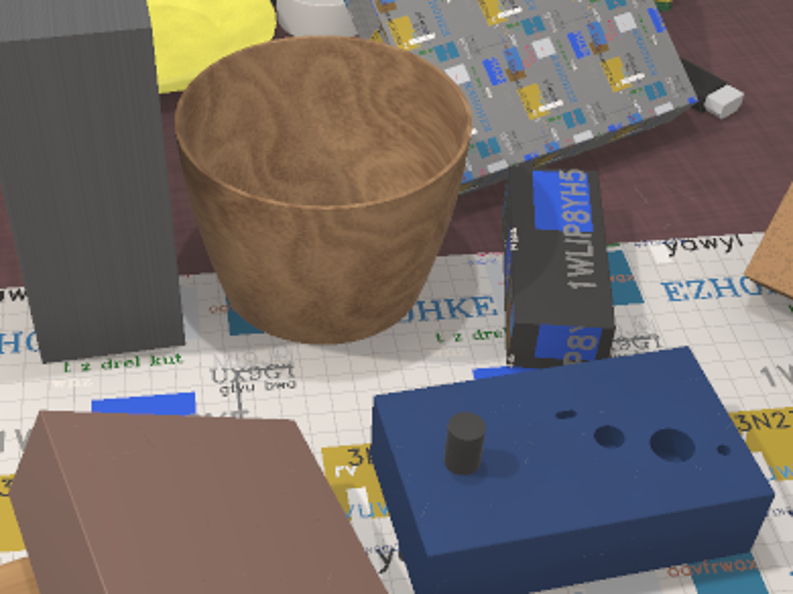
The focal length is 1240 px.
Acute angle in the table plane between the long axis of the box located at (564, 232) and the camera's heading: 0°
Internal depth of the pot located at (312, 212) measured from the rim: 9.7 cm
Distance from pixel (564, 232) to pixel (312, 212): 15.8 cm
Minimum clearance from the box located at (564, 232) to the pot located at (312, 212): 3.4 cm
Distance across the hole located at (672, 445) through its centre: 1.9 cm
